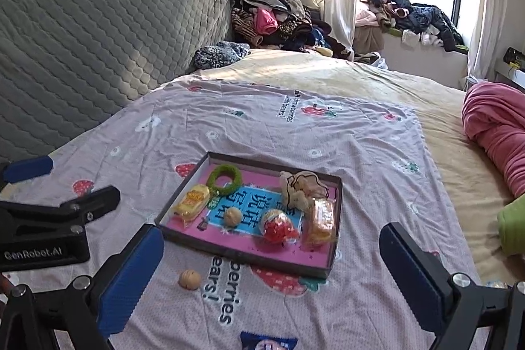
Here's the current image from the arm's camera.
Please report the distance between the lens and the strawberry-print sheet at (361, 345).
around 26.5 cm

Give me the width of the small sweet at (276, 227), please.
around 5.1 cm

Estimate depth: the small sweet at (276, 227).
around 39.7 cm

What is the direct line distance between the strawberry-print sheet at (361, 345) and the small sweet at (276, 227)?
around 22.4 cm

